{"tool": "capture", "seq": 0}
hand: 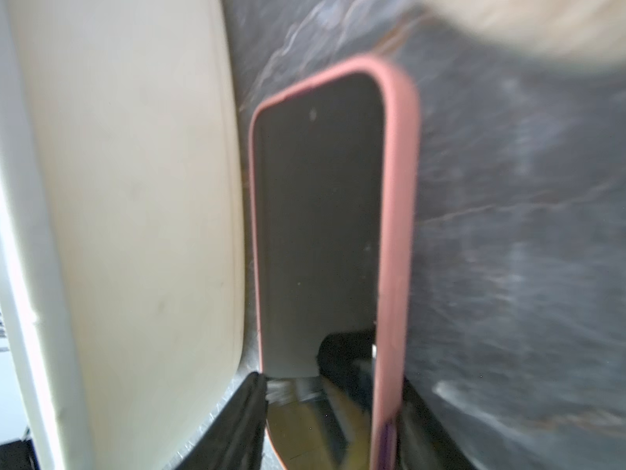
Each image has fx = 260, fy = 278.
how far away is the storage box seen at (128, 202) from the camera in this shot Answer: The storage box seen at (128, 202) sits about 3.2 inches away.
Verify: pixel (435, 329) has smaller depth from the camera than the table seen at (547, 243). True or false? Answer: False
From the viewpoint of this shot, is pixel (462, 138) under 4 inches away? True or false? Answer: True
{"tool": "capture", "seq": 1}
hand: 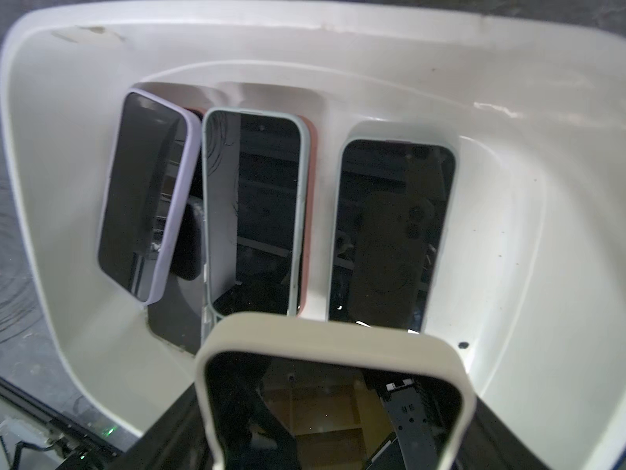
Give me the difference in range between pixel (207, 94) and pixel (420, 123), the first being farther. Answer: It's 1.7 inches deeper.
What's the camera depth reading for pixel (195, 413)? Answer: Approximately 3.0 inches.
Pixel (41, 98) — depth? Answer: Estimated at 7.7 inches.
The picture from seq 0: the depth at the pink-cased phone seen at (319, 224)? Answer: Its depth is about 3.6 inches.
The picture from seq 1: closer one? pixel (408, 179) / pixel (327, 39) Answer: Pixel (327, 39), I think.
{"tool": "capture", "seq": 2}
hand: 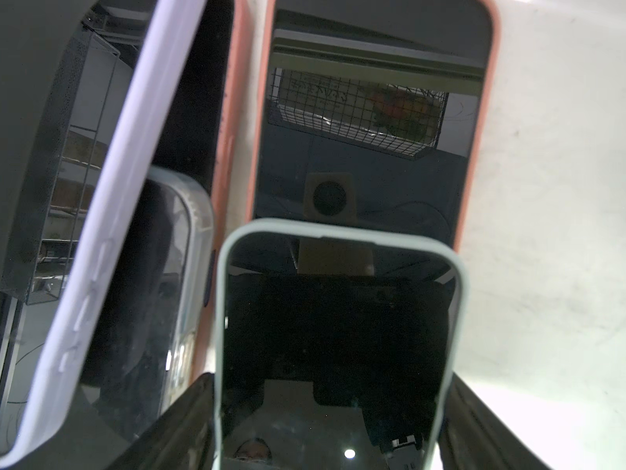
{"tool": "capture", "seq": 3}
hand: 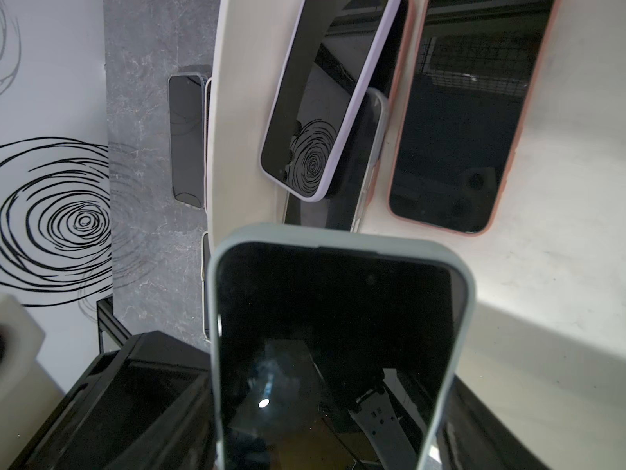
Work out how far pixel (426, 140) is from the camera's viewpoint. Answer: Roughly 7.3 inches.
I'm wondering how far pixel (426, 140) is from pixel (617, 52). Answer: ~4.0 inches
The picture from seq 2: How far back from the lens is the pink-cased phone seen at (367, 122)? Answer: The depth is 3.5 inches.
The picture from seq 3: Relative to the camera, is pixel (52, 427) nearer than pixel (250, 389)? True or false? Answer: False
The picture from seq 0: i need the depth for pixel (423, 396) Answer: It's roughly 3.4 inches from the lens.
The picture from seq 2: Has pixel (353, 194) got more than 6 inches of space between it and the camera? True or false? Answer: False
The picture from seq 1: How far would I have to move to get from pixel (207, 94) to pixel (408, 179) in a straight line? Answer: Roughly 6.2 inches.
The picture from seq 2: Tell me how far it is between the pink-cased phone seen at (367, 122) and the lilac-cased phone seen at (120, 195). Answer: Estimated: 3.2 inches.
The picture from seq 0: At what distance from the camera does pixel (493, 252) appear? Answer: Its depth is about 2.7 inches.
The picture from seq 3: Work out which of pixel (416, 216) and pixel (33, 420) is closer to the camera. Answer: Pixel (33, 420) is closer.
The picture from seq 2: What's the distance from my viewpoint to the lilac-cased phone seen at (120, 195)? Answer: About 3.1 inches.
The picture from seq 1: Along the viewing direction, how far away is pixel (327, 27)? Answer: Approximately 3.8 inches.
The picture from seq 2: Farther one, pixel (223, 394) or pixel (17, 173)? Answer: Pixel (17, 173) is further away.
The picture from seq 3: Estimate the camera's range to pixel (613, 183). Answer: Pixel (613, 183) sits about 5.5 inches away.
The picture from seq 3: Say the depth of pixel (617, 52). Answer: It's about 5.2 inches away.
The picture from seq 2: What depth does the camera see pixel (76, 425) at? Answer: I'd say 4.1 inches.
